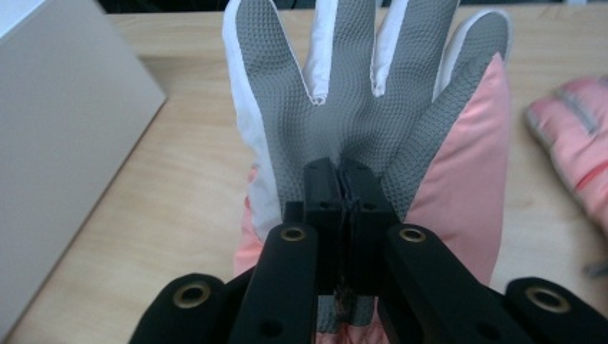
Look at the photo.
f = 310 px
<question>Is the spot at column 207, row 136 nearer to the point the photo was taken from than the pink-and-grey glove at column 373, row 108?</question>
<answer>nope</answer>
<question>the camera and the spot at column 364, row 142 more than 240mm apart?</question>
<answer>nope</answer>
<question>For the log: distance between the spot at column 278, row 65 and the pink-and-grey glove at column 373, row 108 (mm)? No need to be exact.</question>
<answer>The distance from the spot at column 278, row 65 to the pink-and-grey glove at column 373, row 108 is 40mm.</answer>
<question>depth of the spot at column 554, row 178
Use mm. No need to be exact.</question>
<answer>The spot at column 554, row 178 has a depth from the camera of 234mm.</answer>
